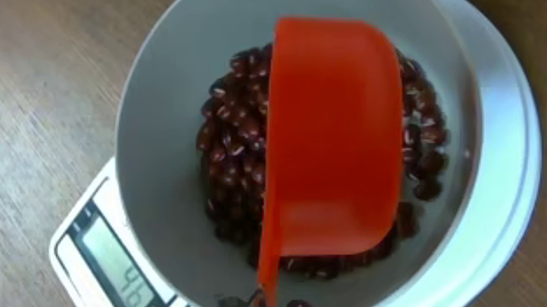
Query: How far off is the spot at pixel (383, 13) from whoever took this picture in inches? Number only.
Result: 7.5
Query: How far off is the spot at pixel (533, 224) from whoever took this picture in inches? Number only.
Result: 8.7
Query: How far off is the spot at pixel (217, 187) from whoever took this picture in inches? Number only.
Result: 8.3
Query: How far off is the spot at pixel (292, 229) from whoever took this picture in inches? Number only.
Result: 4.6
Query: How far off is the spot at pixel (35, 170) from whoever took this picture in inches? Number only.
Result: 12.8
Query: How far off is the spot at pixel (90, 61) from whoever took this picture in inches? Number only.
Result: 12.6
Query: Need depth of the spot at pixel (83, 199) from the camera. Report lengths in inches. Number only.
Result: 11.2
